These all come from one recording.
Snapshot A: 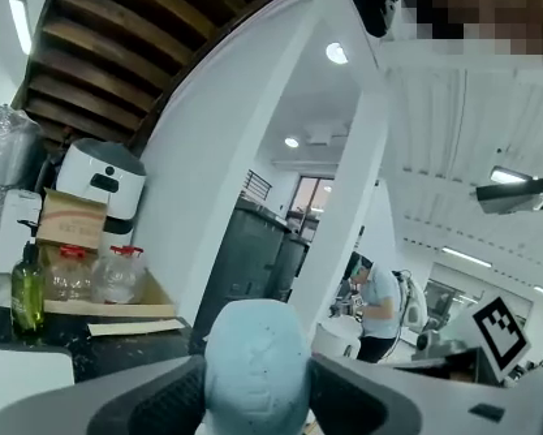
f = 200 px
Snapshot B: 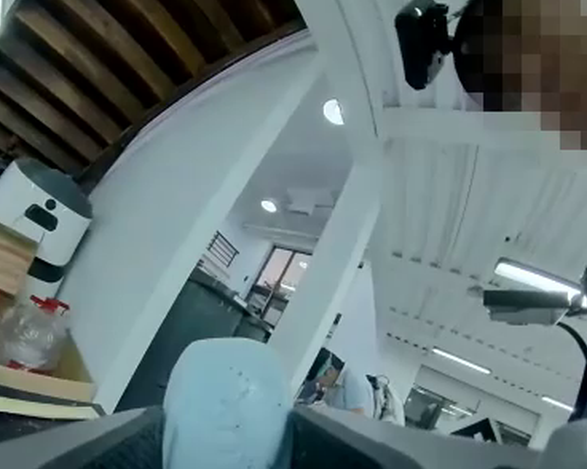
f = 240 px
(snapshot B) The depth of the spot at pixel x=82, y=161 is 5.2 ft.
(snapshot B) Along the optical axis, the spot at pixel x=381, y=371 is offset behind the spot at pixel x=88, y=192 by 11.2 ft.
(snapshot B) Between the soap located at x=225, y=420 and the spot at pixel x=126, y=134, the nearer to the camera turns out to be the soap located at x=225, y=420.
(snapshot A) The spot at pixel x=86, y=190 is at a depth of 2.7 ft.
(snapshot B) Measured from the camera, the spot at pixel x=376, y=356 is 17.7 ft away.
